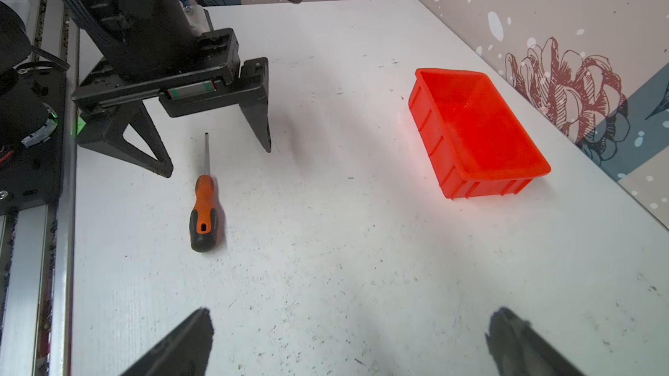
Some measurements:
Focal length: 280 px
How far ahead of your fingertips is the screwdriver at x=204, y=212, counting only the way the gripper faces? 0.172 m
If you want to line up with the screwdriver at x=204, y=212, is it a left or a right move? left
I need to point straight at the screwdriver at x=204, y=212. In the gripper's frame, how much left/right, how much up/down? 0.146 m left; 0.084 m down
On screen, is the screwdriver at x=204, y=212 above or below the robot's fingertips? above
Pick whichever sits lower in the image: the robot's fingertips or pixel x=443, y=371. pixel x=443, y=371
